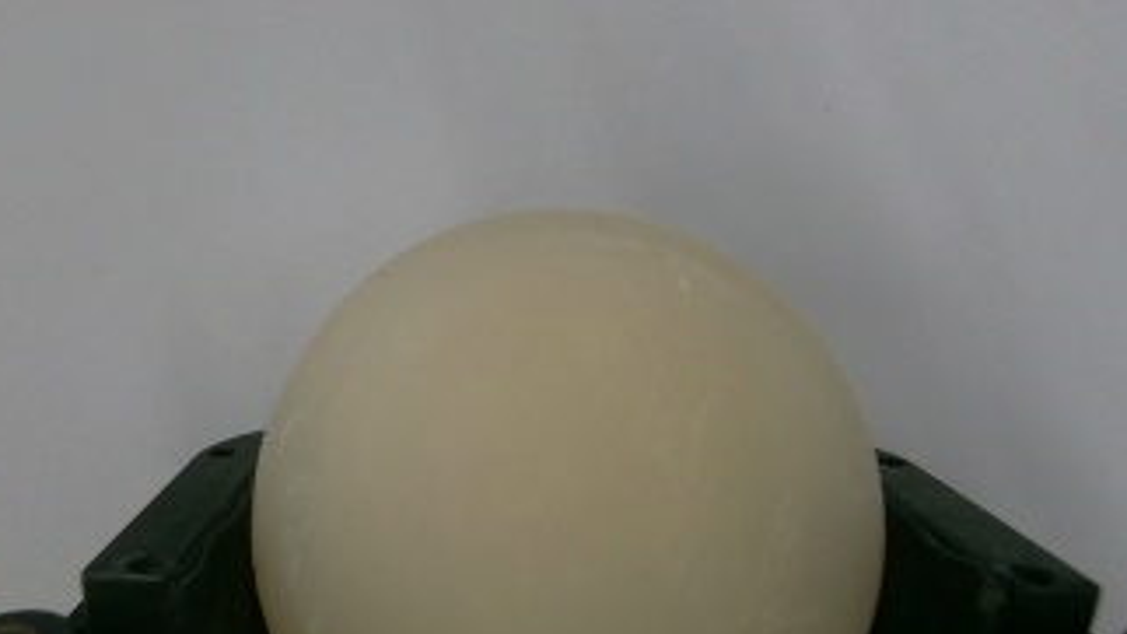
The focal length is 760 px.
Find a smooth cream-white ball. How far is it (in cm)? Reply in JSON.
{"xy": [568, 499], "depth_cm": 6.6}
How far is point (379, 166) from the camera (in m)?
0.120
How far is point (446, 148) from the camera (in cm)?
12.0
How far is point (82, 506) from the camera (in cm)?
11.0
